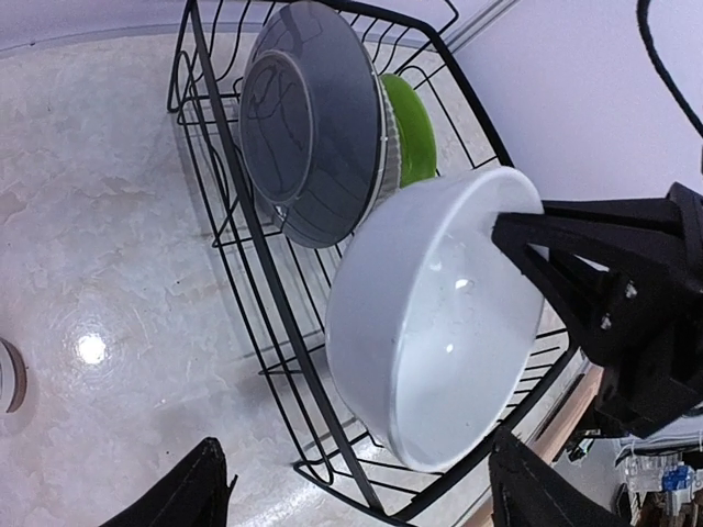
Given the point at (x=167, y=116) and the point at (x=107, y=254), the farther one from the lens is the point at (x=167, y=116).
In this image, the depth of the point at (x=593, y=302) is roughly 0.145 meters.
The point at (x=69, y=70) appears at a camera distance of 0.306 meters.
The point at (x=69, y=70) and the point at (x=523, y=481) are 0.492 meters apart.
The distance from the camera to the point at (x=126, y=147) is 0.328 meters.
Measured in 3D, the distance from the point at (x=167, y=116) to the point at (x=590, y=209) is 0.394 meters.
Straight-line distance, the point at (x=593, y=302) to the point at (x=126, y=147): 0.397 meters.
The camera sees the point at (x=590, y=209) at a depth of 0.136 meters.
